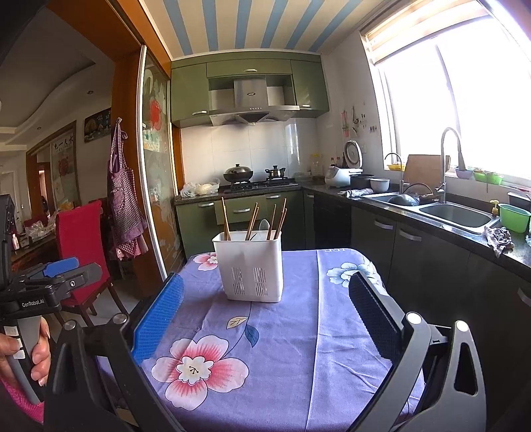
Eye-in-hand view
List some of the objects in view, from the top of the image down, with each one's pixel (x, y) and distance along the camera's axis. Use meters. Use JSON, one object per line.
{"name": "silver range hood", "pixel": [252, 106], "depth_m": 1.831}
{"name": "wooden cutting board", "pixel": [425, 169], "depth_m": 1.004}
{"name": "dark wok with lid", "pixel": [237, 173], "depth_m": 2.030}
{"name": "white rice cooker", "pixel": [335, 176], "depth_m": 1.585}
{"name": "black gas stove", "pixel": [265, 185], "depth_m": 2.098}
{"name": "checkered apron", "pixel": [129, 224], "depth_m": 1.217}

